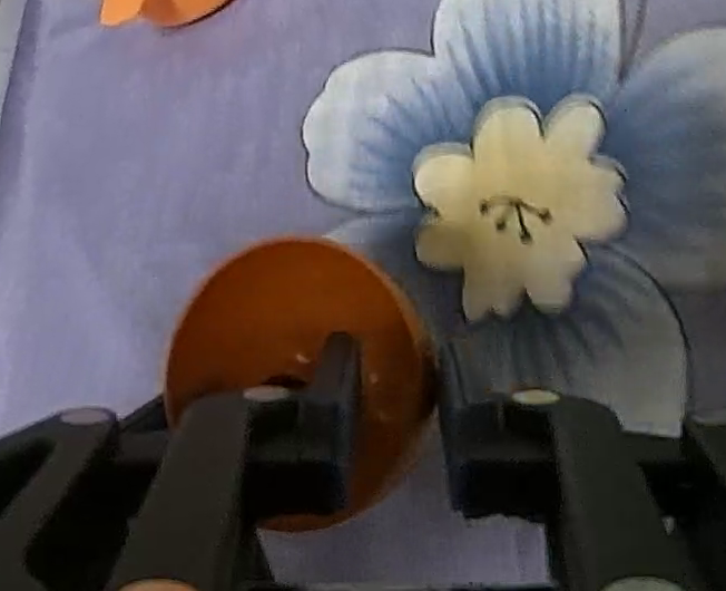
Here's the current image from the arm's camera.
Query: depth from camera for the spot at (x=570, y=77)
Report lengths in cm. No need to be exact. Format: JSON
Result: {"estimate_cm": 23}
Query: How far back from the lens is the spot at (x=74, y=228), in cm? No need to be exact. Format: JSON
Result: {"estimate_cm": 33}
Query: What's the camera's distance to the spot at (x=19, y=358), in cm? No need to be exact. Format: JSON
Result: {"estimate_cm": 32}
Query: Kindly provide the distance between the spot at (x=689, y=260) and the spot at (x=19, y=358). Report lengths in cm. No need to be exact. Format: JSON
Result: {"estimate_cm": 26}
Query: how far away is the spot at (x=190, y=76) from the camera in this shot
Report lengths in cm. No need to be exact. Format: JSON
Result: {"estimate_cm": 32}
